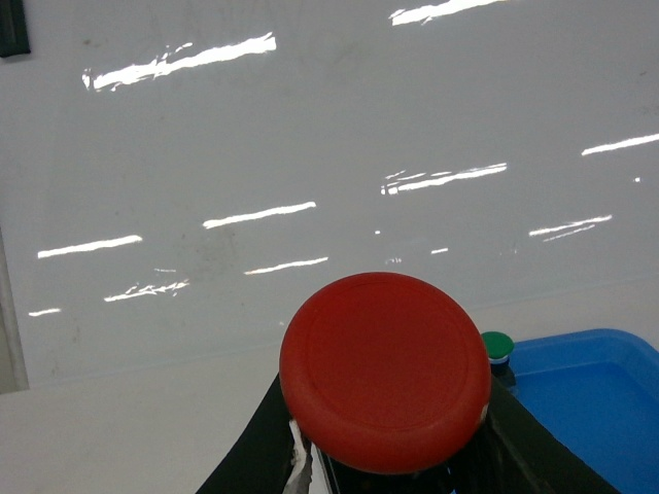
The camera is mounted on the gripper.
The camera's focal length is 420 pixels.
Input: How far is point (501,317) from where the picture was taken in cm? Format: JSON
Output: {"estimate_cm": 59.4}
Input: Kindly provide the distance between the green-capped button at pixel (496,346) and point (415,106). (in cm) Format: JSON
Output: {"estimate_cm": 38.0}
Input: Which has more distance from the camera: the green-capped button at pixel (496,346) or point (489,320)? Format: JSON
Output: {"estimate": "point (489,320)"}
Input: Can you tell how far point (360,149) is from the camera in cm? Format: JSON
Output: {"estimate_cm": 62.6}
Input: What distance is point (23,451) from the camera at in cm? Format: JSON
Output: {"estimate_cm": 52.8}
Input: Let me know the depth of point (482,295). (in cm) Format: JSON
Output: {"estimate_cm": 63.1}
